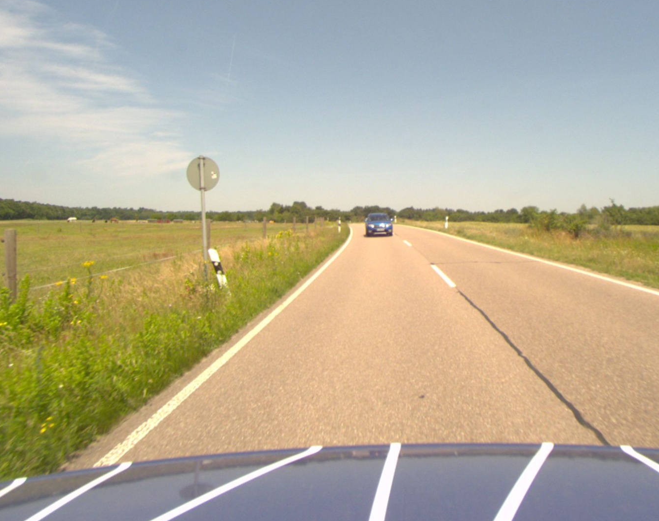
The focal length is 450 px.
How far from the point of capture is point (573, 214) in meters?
26.6

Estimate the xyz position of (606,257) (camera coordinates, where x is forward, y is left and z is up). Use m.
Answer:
(11.47, -7.67, 0.04)

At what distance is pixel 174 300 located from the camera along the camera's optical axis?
24.8 ft

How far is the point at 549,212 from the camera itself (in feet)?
89.9

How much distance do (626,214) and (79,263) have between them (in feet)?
109

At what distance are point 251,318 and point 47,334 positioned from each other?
8.32 ft

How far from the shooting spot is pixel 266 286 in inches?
374

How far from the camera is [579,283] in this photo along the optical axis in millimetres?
8940

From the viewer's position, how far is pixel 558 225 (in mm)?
26762

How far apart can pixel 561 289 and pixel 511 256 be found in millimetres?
6726

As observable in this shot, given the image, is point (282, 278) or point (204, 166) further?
point (282, 278)

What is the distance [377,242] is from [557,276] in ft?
50.5

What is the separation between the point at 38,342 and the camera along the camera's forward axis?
5.98m

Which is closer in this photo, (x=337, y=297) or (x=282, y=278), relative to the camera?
(x=337, y=297)

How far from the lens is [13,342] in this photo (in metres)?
5.85

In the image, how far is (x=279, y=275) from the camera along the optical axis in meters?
11.5

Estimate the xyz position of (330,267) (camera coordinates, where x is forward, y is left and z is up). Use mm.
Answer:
(14552, -129, -211)

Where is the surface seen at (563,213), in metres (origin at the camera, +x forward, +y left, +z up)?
(27.00, -15.22, 2.99)

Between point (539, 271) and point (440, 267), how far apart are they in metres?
2.96

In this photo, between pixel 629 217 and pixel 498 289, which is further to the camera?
pixel 629 217

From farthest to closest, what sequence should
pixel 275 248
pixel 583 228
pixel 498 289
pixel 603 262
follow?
pixel 583 228, pixel 275 248, pixel 603 262, pixel 498 289

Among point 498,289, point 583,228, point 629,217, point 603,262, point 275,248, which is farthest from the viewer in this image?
point 629,217

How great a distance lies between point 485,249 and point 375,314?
11829mm
